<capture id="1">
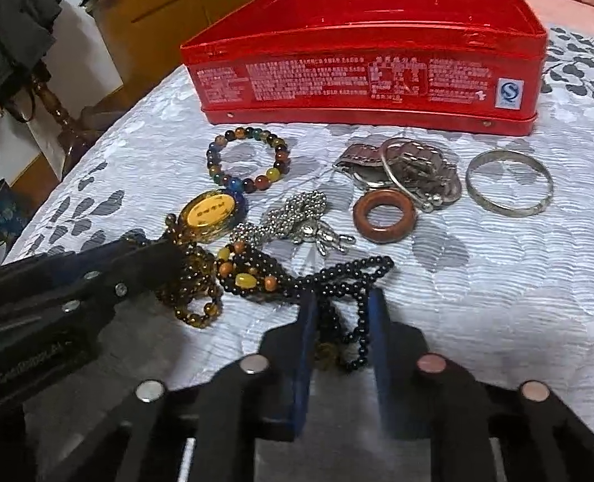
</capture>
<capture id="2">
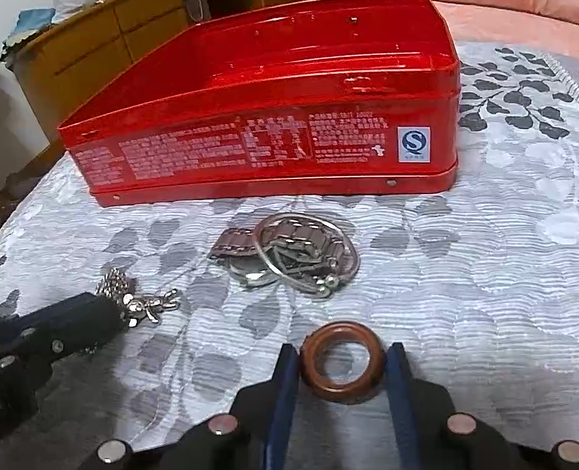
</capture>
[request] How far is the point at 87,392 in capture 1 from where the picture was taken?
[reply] Around 13.7 cm.
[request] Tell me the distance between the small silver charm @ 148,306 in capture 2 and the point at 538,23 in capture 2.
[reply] Looks like 87.9 cm.
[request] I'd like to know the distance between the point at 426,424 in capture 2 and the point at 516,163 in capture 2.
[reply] I'd say 17.2 cm.
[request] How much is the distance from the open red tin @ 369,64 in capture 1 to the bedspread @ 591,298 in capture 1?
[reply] approx 16.8 cm
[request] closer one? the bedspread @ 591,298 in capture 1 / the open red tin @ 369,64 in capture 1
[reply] Should be the bedspread.
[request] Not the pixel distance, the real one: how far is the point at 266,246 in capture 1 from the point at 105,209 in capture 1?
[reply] It comes to 14.4 cm.
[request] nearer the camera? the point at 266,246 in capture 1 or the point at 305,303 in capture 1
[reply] That's the point at 305,303 in capture 1.
